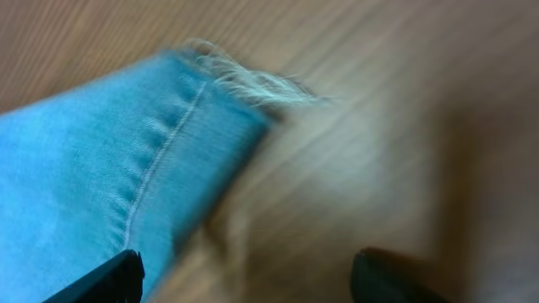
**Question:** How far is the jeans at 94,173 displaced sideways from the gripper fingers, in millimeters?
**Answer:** left: 73 mm

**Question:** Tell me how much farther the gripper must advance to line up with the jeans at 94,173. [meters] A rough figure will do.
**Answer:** about 0.05 m

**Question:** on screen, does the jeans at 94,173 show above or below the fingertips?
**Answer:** above

